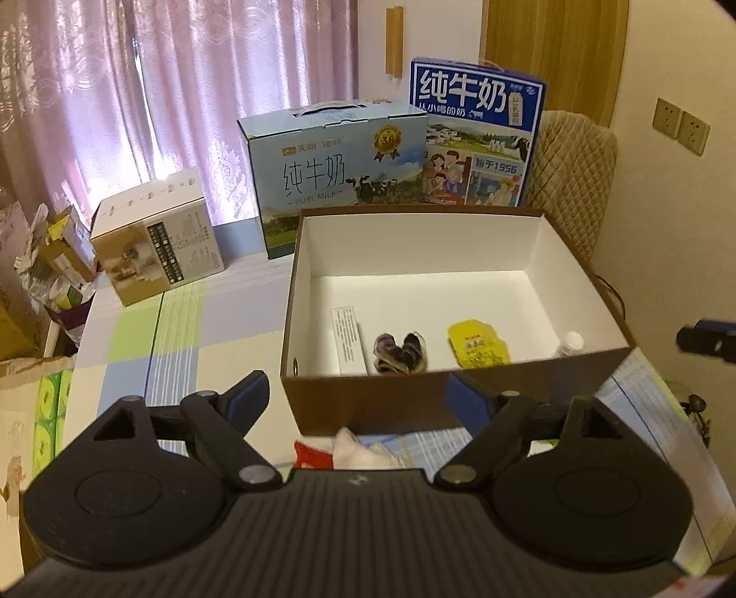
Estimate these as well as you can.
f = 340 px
Measured from the camera, the white-and-tan carton @ (156, 243) is 16.3 inches away.
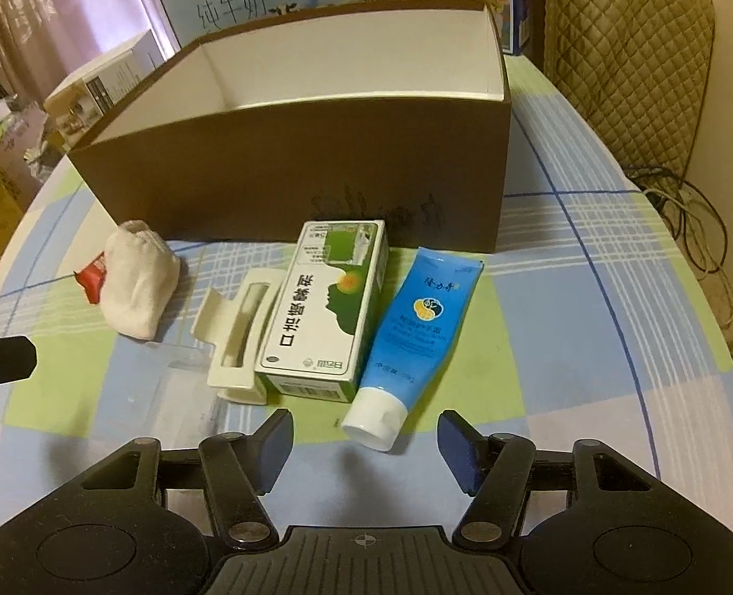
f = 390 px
Measured from the camera, the worktop @ (577, 328) is 8.6 inches away.
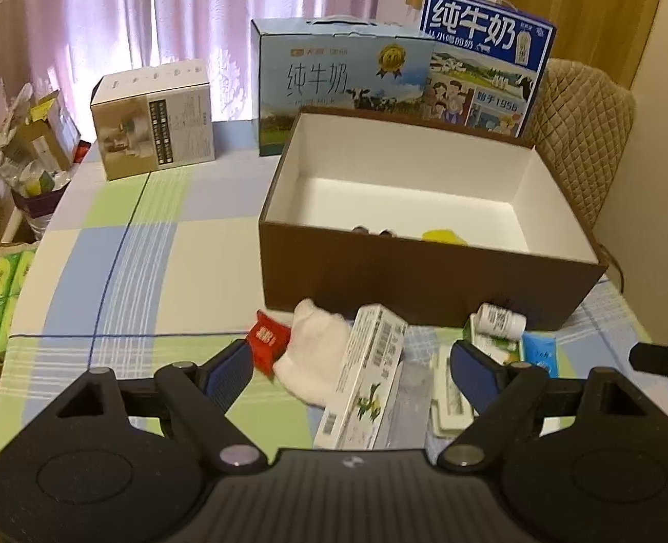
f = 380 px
Measured from the camera, the white cloth @ (314, 354) is 12.6 inches away.
